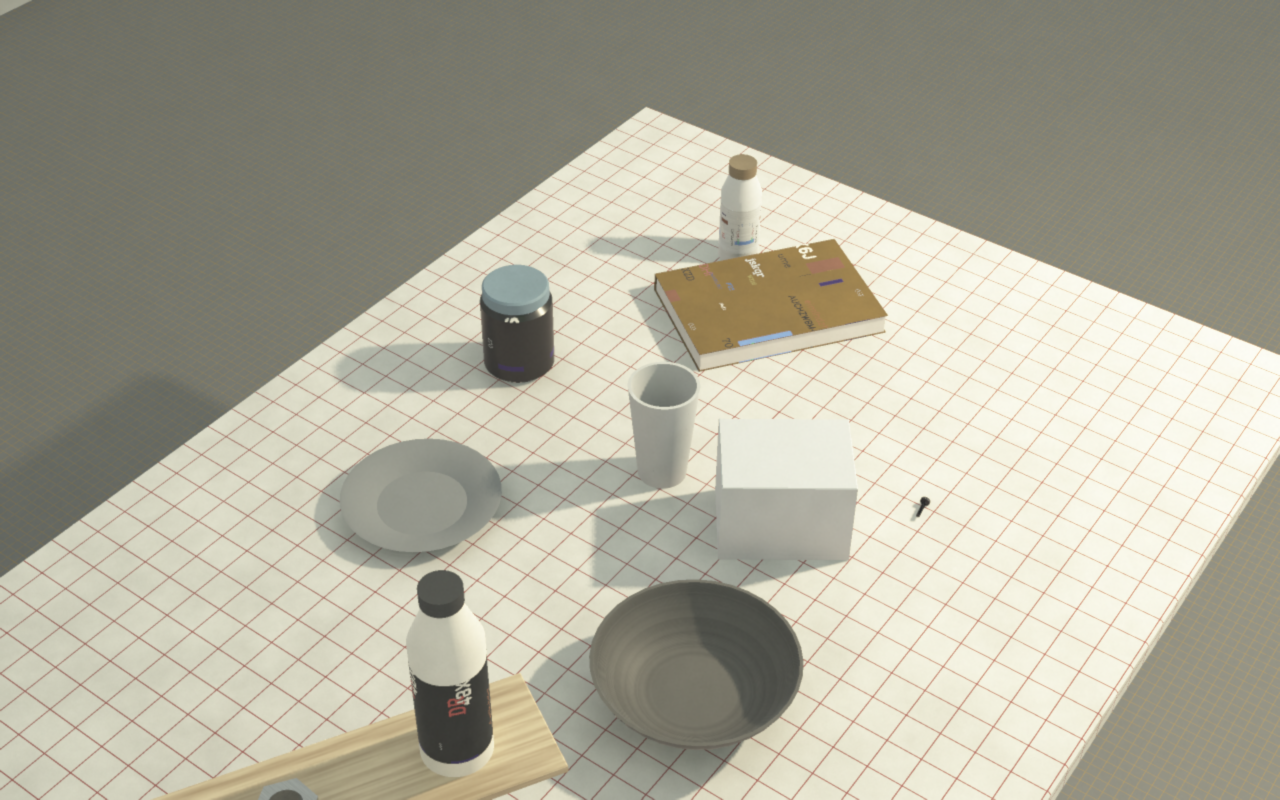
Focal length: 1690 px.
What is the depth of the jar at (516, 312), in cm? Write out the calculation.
True span ~ 11.6 cm
Endpoints: (514, 265), (519, 382)
Span in pixels = sqrt((519 - 514)**2 + (382 - 265)**2) = 117 px
Depth = focal length * true span / span in pixels = 1690 * 11.6 / 117 = 167.6 cm
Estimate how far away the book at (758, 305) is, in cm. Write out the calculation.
True span ~ 21.2 cm
Endpoints: (672, 323), (866, 284)
Span in pixels = sqrt((866 - 672)**2 + (323 - 284)**2) = 198 px
Depth = focal length * true span / span in pixels = 1690 * 21.2 / 198 = 180.9 cm
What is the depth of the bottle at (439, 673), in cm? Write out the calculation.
True span ~ 5.0 cm
Endpoints: (410, 677), (487, 669)
Span in pixels = sqrt((487 - 410)**2 + (677 - 669)**2) = 77 px
Depth = focal length * true span / span in pixels = 1690 * 5.0 / 77 = 109.7 cm
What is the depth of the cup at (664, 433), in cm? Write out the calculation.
True span ~ 11.9 cm
Endpoints: (664, 362), (664, 488)
Span in pixels = 488 - 362 = 126 px
Depth = focal length * true span / span in pixels = 1690 * 11.9 / 126 = 159.6 cm
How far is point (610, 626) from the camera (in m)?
1.410
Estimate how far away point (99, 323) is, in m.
2.805
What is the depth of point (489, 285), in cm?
165.1
